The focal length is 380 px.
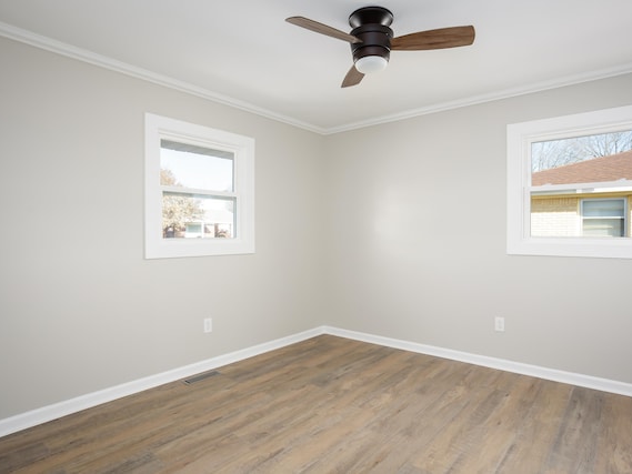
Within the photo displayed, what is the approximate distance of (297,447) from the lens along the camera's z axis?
2.30 meters

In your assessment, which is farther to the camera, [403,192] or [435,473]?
[403,192]

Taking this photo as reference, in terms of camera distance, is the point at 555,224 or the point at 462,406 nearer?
the point at 462,406

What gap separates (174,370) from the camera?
11.0ft

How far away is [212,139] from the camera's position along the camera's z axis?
3.66 meters

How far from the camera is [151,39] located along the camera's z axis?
2616mm

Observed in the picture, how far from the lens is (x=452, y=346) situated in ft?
12.6

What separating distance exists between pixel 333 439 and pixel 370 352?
1.76 meters

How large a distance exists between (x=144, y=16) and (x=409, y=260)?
316cm

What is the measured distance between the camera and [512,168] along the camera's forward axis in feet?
11.3

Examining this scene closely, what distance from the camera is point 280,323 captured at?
14.2 feet

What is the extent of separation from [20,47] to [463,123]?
142 inches

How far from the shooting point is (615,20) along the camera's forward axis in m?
2.28

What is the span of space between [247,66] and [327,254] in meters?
2.55

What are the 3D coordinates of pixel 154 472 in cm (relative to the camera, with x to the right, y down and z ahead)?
(-86, 126, 208)

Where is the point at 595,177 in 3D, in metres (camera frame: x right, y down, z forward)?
(2.34, -0.50, 3.14)

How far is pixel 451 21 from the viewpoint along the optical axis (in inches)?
91.8

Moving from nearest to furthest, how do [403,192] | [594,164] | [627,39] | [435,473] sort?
[435,473] → [627,39] → [594,164] → [403,192]

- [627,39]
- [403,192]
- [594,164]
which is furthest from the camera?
[403,192]

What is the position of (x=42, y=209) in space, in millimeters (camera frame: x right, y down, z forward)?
(-1854, -189, 2664)

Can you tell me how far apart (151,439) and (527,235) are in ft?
11.1

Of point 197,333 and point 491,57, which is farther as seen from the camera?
point 197,333

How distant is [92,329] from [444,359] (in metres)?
3.14
